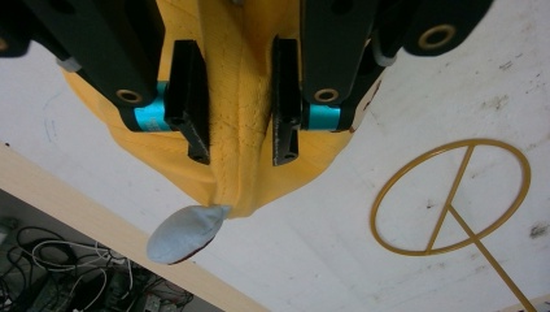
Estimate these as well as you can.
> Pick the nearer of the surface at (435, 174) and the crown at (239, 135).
The crown at (239, 135).
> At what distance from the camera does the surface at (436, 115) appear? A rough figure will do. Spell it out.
Twenty-three centimetres.
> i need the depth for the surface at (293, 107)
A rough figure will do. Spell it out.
Eight centimetres.
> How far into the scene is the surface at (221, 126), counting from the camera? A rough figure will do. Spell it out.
Nine centimetres.
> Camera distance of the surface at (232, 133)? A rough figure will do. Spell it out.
Nine centimetres.
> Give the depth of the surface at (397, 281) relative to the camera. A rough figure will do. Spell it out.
Thirty-seven centimetres.
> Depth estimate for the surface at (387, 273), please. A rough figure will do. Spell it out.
Thirty-six centimetres.
